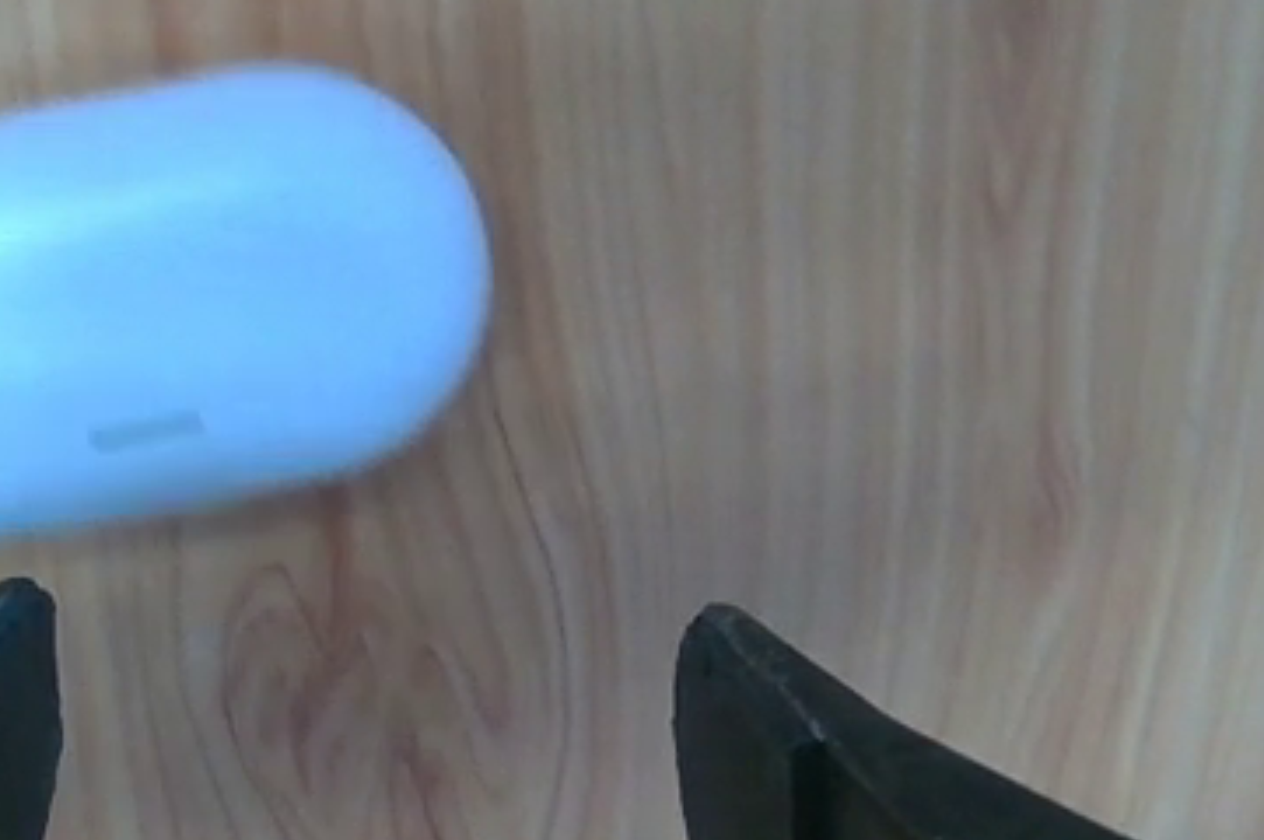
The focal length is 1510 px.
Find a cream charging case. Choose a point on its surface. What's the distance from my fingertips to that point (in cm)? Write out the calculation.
Where the fingertips would meet: pixel (362, 632), depth ≈ 14.9 cm
Cream charging case: pixel (124, 302), depth ≈ 13.0 cm
Forward = object depth − fingertip depth = 13.0 − 14.9 = -1.9 cm
Right of the fingertips ≈ -2.0 cm
Down from the fingertips ≈ -3.1 cm
Straight-line distance = √(forward² + right² + down²) = √((-1.9)² + (-2.0)² + (-3.1)²) = 4.1 cm
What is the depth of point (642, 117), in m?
0.15
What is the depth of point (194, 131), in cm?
13.1
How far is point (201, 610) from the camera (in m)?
0.17
